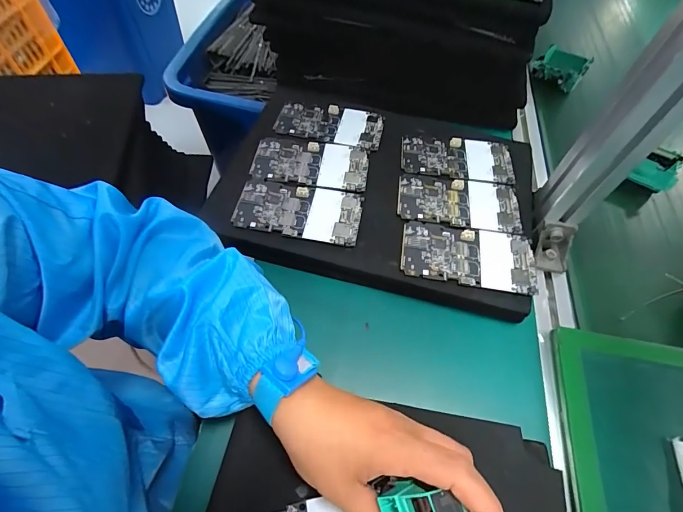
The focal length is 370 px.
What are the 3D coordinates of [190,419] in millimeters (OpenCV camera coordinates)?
(-178, 193, 433)

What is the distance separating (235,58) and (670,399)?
82.4 cm

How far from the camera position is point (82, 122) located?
1.732 ft

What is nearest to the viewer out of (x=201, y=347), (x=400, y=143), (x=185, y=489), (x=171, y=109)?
(x=201, y=347)

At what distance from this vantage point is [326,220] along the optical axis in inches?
15.14

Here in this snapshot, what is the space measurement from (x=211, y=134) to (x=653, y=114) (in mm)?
691

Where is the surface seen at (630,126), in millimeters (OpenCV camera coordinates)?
(226, -101, 287)

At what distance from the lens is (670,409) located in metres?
0.32

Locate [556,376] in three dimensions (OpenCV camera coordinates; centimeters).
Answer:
(19.9, 11.2, 34.1)

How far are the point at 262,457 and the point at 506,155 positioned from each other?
0.41 meters

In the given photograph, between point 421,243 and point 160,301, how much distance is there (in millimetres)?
243

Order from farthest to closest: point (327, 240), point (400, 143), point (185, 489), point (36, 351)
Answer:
point (400, 143) → point (327, 240) → point (185, 489) → point (36, 351)

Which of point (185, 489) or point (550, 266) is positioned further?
point (550, 266)

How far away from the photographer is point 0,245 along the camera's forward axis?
205mm

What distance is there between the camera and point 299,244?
373 mm

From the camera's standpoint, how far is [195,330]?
0.848 ft

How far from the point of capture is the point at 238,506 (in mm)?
259

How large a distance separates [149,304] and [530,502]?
0.31 meters

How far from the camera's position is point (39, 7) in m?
0.80

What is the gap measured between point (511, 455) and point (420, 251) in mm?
188

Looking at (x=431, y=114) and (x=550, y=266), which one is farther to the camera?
(x=431, y=114)

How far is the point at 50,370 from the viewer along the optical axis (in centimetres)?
20.9

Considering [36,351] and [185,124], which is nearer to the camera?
[36,351]
